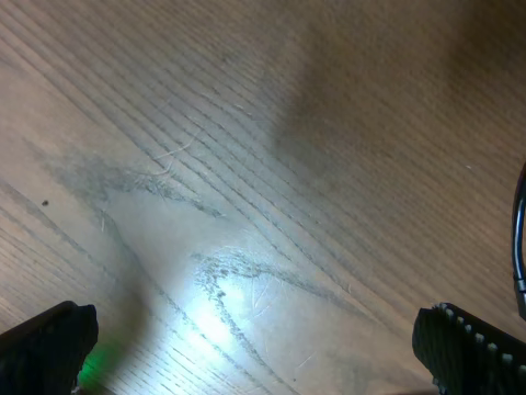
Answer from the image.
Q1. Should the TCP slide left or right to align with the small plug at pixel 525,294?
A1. right

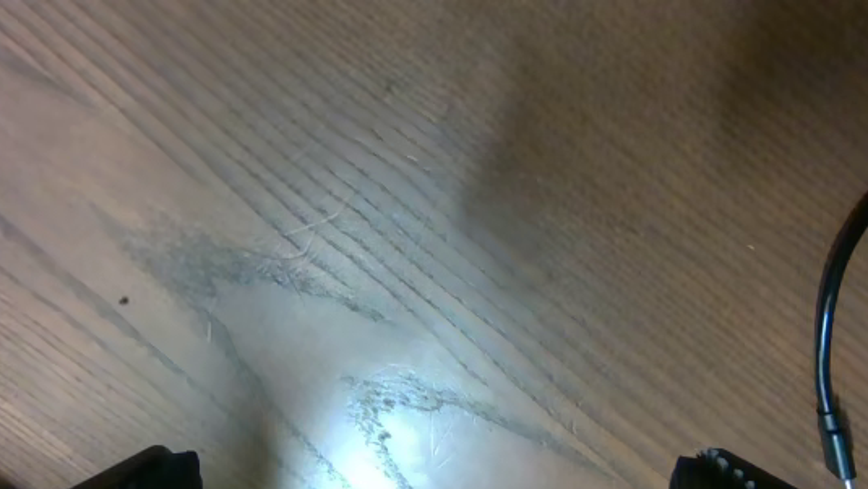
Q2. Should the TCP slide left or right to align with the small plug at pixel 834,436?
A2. right

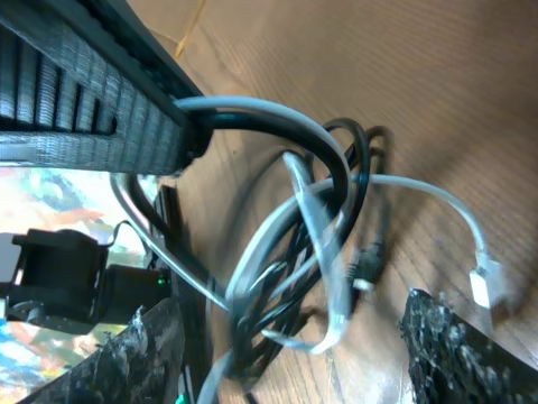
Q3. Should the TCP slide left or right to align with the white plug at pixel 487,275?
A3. right

